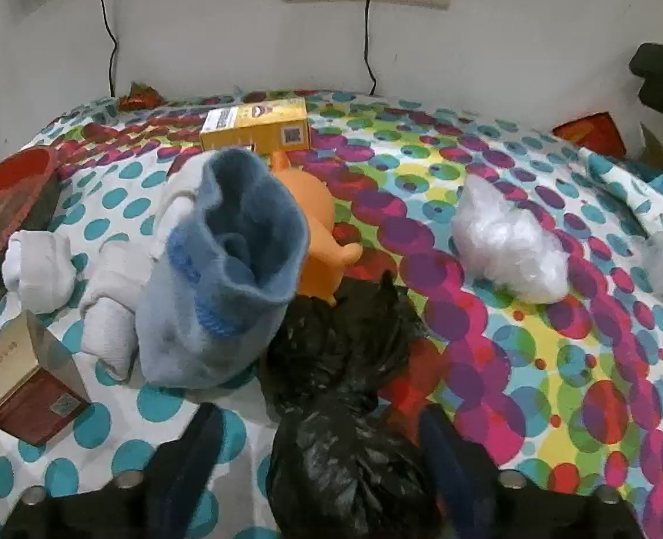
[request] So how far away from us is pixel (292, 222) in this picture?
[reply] 10.6 cm.
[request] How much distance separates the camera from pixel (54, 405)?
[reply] 11.8 cm.
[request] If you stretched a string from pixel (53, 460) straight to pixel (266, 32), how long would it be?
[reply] 42.7 cm.
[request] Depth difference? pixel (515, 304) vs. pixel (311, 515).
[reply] 9.2 cm.
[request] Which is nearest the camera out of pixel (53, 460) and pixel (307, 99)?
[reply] Pixel (53, 460).
